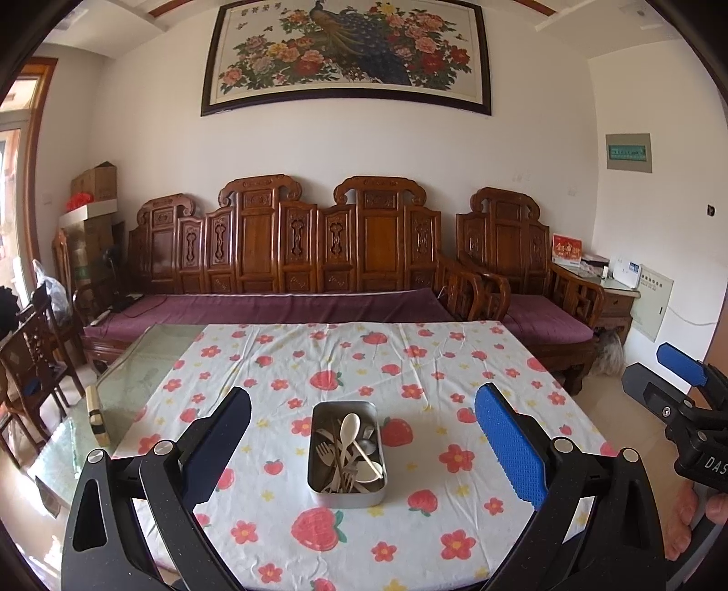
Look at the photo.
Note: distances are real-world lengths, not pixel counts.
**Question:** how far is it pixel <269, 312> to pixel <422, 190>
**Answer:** 104.9 centimetres.

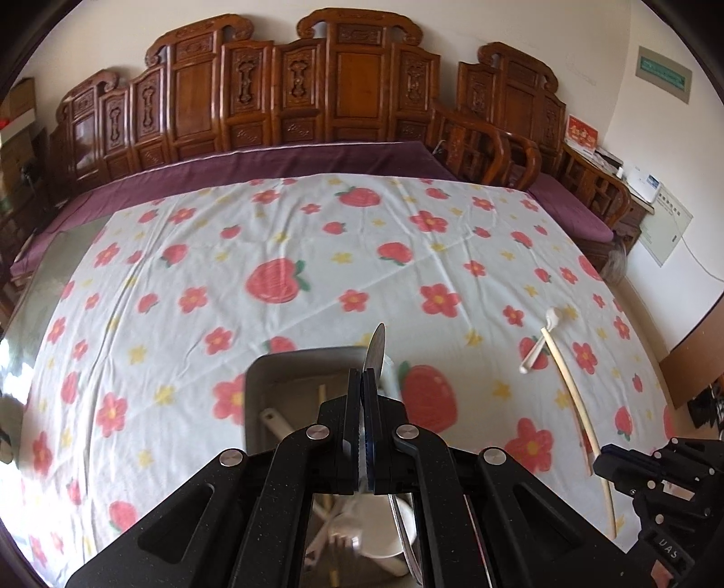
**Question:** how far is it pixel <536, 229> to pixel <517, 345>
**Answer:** 34.2 centimetres.

